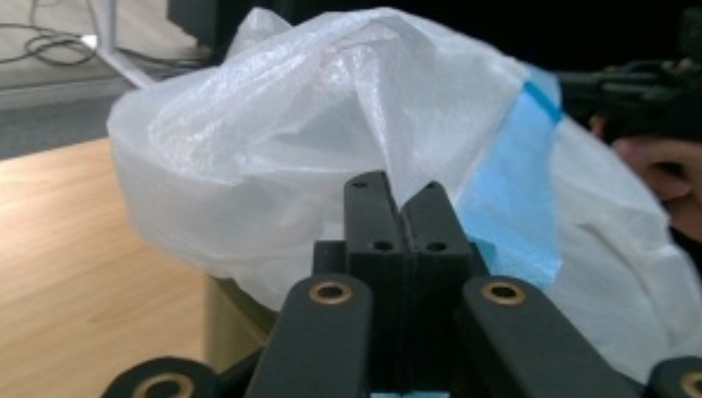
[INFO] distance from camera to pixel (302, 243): 14.0 cm
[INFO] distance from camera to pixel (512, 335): 6.6 cm
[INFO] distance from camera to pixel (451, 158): 13.6 cm
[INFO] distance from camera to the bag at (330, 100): 14.1 cm
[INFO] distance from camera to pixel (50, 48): 196.1 cm
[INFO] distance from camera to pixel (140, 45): 217.1 cm
